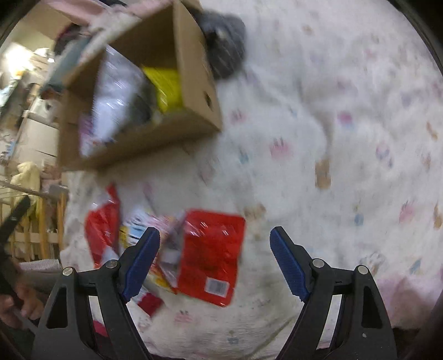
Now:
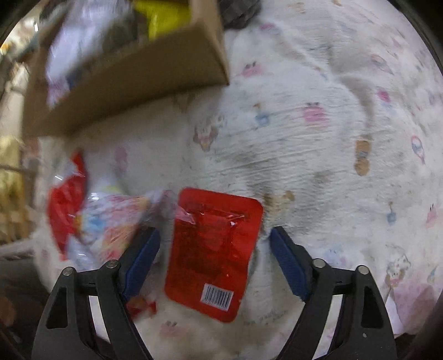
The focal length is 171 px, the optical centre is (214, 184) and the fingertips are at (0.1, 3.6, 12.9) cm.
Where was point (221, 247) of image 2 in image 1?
[218, 250]
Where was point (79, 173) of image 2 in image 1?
[113, 200]
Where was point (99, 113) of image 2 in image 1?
[124, 156]
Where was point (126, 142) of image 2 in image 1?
[150, 178]
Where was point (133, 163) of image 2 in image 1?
[156, 194]
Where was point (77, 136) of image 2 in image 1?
[109, 172]
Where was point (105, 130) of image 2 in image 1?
[131, 169]
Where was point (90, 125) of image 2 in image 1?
[119, 164]
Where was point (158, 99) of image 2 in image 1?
[171, 146]
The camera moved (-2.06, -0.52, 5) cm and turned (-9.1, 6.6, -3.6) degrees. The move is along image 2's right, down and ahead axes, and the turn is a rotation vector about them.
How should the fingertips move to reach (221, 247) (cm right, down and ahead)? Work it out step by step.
In image 1: (218, 250)
Lens distortion: too large to triangulate
Estimated depth ~ 10.9 cm
Right of the camera ~ 0.5 cm
Down from the camera ~ 4.2 cm
From the fingertips = (right, down, depth) - fingertips = (0.5, 4.2, 10.9) - (0.1, 3.6, 12.9) = (0.4, 0.6, -2.0) cm
Would the fingertips close on that exact spot? yes
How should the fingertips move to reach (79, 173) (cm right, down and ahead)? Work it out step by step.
In image 1: (113, 200)
Lens distortion: too large to triangulate
Estimated depth ~ 15.1 cm
Right of the camera ~ -15.5 cm
Down from the camera ~ -1.3 cm
From the fingertips = (right, down, depth) - fingertips = (-15.5, -1.3, 15.1) - (0.1, 3.6, 12.9) = (-15.6, -4.9, 2.2) cm
Would the fingertips close on that exact spot? no
